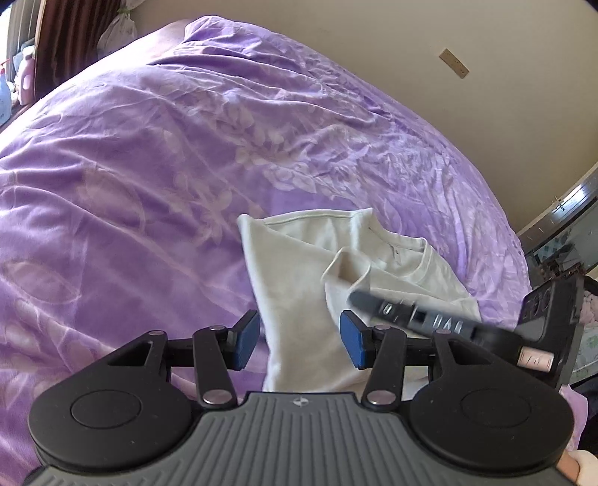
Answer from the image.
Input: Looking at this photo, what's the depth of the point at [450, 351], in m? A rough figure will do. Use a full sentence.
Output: The camera's distance to the point at [450, 351] comes out to 0.08 m.
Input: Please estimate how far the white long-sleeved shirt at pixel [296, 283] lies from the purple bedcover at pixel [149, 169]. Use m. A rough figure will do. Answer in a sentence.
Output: In the real scene, the white long-sleeved shirt at pixel [296, 283] and the purple bedcover at pixel [149, 169] are separated by 0.21 m, point to point.
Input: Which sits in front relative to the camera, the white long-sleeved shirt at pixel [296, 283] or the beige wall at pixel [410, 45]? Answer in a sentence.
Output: Of the beige wall at pixel [410, 45] and the white long-sleeved shirt at pixel [296, 283], the one nearer the lens is the white long-sleeved shirt.
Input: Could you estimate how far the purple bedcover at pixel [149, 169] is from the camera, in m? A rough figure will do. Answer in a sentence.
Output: The photo places the purple bedcover at pixel [149, 169] at a depth of 0.26 m.
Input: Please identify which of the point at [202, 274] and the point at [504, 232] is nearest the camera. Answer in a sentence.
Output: Of the point at [504, 232] and the point at [202, 274], the one nearer the lens is the point at [202, 274].
